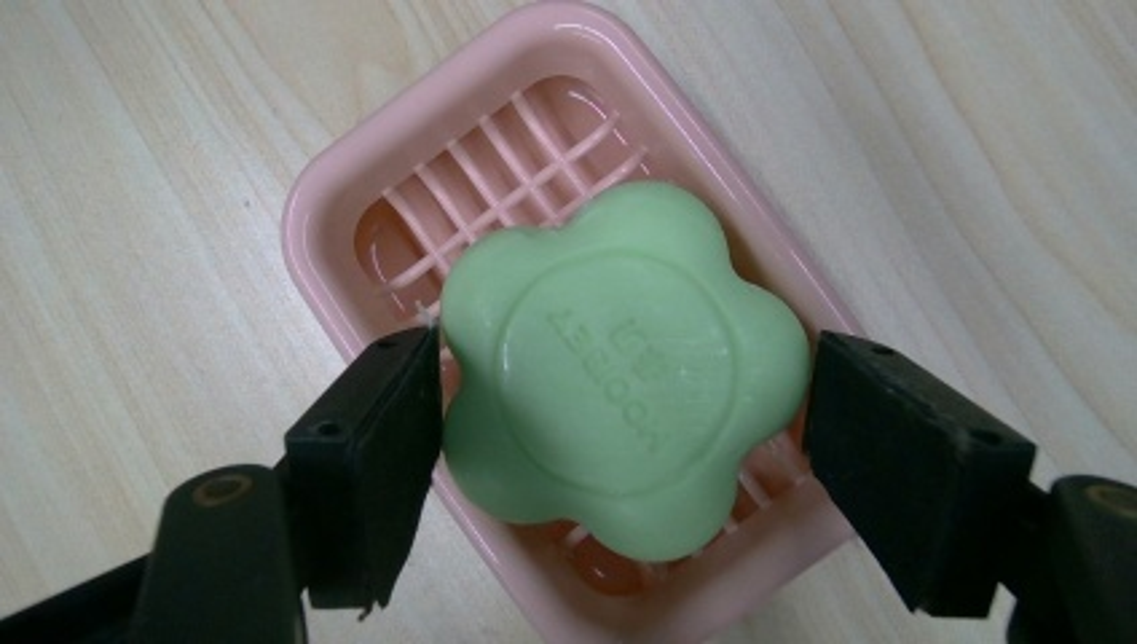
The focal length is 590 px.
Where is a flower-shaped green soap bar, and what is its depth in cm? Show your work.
Position in the image: (634, 355)
Edges: (508, 518), (706, 212)
Size in the image = sqrt((706 - 508)^2 + (518 - 212)^2) = 364 px
Physical size: about 6.1 cm
Depth = focal length * physical size / size in the image = 590 * 6.1 / 364 = 9.9 cm
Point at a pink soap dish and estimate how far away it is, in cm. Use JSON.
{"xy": [551, 114], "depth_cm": 12.5}
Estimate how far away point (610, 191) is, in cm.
9.9
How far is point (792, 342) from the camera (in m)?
0.089
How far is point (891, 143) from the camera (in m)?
0.140
